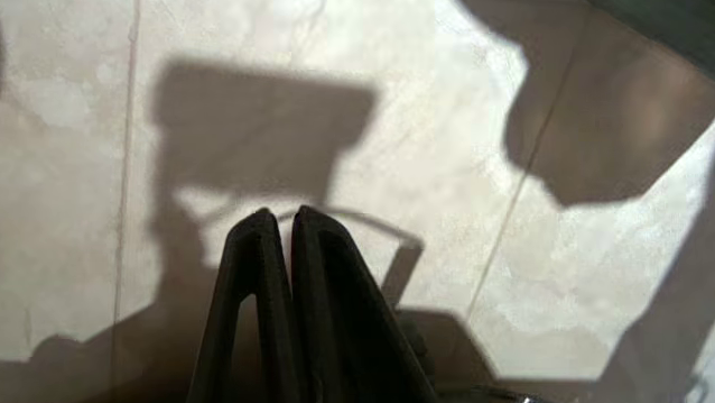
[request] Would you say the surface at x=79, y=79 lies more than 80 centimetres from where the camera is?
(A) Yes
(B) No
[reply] B
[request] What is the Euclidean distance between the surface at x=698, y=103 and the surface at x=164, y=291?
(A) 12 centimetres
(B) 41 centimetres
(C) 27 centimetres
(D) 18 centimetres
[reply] B
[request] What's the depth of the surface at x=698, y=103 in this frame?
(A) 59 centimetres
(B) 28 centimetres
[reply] A
